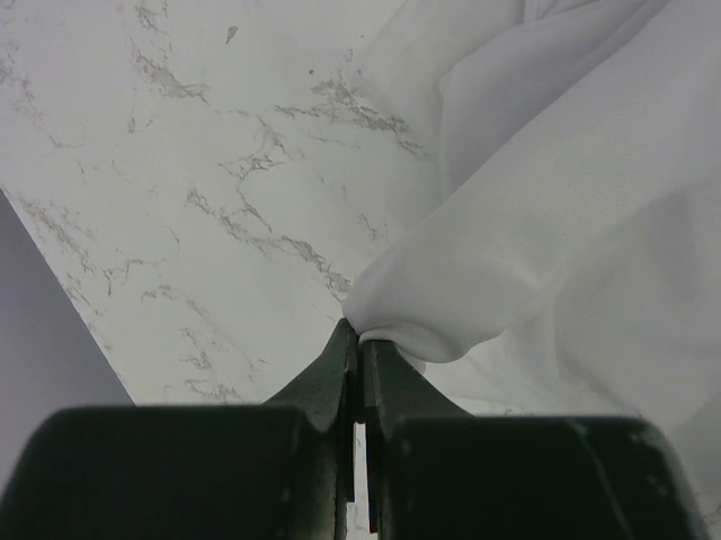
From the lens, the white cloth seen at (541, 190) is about 6.1 inches away.
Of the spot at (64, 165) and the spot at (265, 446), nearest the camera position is the spot at (265, 446).
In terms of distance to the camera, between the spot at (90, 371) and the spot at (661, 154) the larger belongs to the spot at (90, 371).
